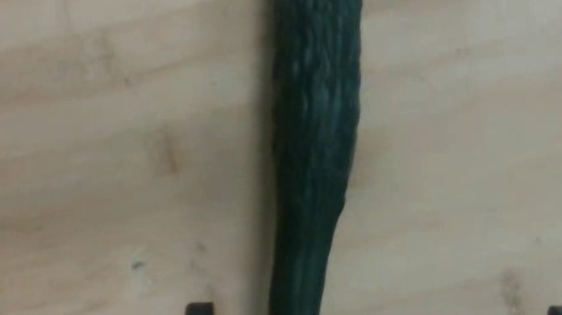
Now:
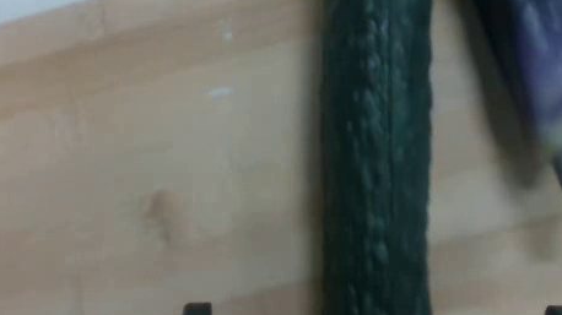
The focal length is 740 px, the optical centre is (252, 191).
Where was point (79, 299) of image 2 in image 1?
[66, 4]
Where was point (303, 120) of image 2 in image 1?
out of view
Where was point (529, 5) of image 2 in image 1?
out of view
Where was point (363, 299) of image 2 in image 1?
out of view
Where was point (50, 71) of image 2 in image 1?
out of view
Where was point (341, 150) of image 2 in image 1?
out of view
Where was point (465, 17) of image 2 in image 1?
out of view
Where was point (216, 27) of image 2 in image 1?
out of view
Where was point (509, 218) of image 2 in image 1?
out of view
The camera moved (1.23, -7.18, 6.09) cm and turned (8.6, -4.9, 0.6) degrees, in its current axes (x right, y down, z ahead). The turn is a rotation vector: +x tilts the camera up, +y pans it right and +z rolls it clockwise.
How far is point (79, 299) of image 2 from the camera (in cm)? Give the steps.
Same point in image 1: (66, 4)
Lens distortion: small
Corrected for the turn = (66, 4) rotated by (-8.6, 4.9, -0.6) degrees = (135, 122)
Shift in y = 122 - 299 = -177 px
Pixels from centre = 122 - 191 = -69 px
Depth = (focal length * move down - pixels from centre * move ahead) / shift = (740 * (-7.18) - (-69) * 6.09) / (-177) = (-5313.2 - (-420.21)) / (-177) = -4892.99 / (-177) = 27.6 cm
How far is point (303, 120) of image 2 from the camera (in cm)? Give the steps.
Same point in image 1: out of view, so can't triangulate
Depth by eye ~ 28.5 cm
